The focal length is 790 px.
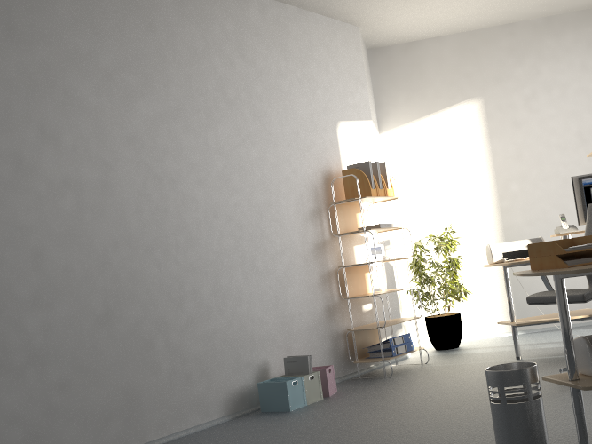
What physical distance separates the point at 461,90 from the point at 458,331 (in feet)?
7.80

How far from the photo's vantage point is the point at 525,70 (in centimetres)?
760

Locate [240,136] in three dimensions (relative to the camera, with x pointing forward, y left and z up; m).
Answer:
(5.58, 0.39, 0.60)

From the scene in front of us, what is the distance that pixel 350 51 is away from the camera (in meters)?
6.94

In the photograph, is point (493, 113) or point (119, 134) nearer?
point (119, 134)

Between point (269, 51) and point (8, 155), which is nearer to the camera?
point (8, 155)

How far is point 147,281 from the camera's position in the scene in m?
4.70

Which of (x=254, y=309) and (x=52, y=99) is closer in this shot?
(x=52, y=99)

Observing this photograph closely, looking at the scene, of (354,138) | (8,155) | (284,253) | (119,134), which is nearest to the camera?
(8,155)

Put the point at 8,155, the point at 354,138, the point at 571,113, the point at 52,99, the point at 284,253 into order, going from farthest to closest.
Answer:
the point at 571,113
the point at 354,138
the point at 284,253
the point at 52,99
the point at 8,155

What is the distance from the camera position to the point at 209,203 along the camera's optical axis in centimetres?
523

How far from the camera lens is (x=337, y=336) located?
6138 millimetres

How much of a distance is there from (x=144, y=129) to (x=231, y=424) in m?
1.90

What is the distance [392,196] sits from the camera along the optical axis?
630 centimetres

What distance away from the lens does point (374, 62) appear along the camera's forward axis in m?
7.88

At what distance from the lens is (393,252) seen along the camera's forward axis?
288 inches

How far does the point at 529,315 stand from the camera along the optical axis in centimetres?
750

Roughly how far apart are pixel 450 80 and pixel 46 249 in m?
4.79

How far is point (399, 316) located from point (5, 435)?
12.7ft

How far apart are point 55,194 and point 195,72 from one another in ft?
4.84

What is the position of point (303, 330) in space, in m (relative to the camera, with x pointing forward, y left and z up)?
(5.80, -0.05, -0.80)

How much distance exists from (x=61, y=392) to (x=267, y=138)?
249cm

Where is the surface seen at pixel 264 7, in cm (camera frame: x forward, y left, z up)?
(604, 23, 163)
